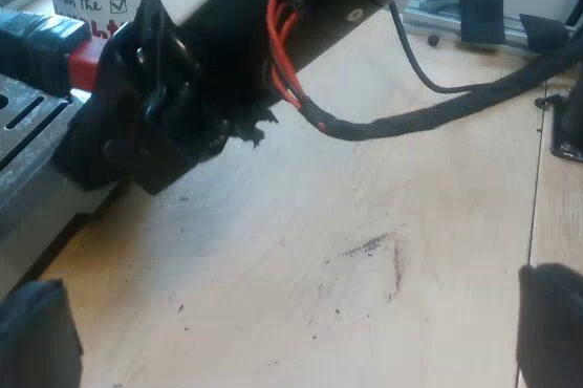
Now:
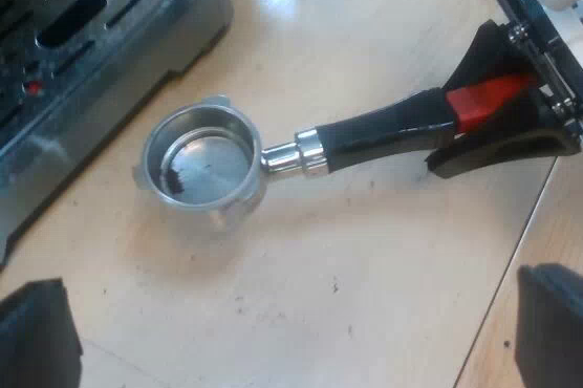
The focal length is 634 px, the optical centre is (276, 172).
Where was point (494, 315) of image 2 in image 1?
out of view
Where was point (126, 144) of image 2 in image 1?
hidden
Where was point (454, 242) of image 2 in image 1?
[447, 366]
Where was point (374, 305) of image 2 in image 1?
out of view
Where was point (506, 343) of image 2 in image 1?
out of view
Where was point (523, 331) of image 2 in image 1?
on the gripper
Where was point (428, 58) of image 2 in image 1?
[366, 165]
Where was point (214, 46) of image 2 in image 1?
[129, 182]
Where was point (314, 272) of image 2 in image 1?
out of view
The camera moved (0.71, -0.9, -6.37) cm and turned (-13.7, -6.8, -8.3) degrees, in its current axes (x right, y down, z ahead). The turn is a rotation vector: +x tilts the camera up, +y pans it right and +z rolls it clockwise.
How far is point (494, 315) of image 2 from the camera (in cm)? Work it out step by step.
Match in image 1: out of view, so can't triangulate
Depth by eye ≈ 37.1 cm
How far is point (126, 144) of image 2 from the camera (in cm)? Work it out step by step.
Match in image 1: hidden, so can't triangulate
Depth by eye ≈ 42.2 cm
